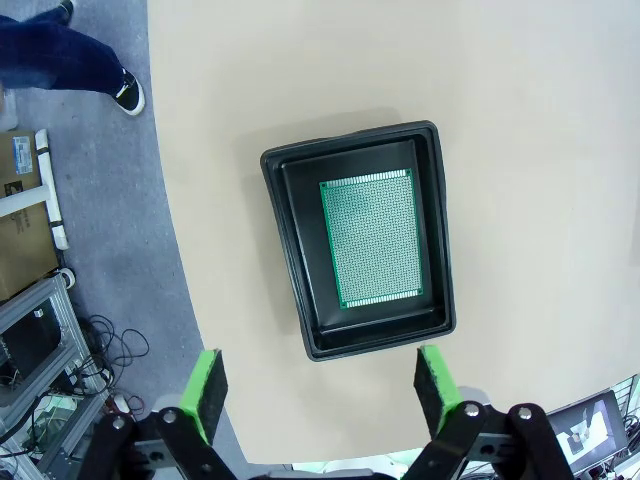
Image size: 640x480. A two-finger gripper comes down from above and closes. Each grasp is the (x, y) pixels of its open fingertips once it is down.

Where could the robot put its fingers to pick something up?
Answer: [[415, 234], [451, 227]]

